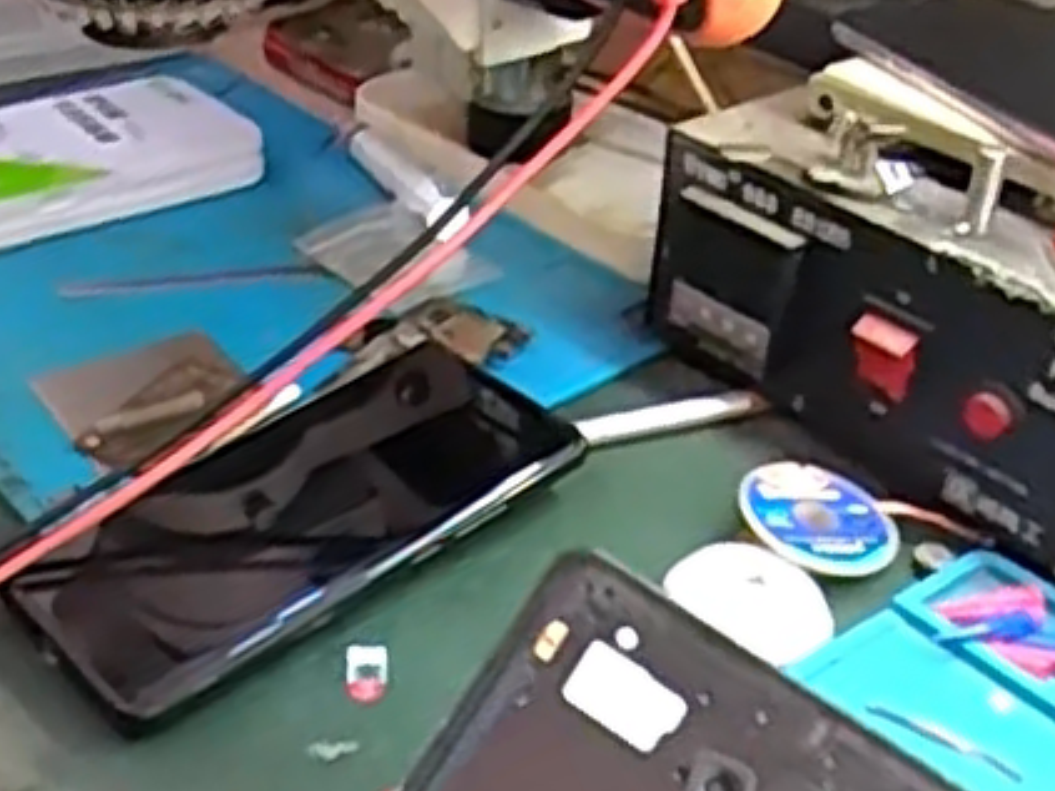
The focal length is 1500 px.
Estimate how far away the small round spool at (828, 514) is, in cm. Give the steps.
Edges: (741, 479), (893, 562)
Physical size ≈ 5.1 cm
Apparent size = sqrt((893 - 741)^2 + (562 - 479)^2) = 173 px
Distance = focal length * physical size / apparent size = 1500 * 5.1 / 173 = 44.2 cm
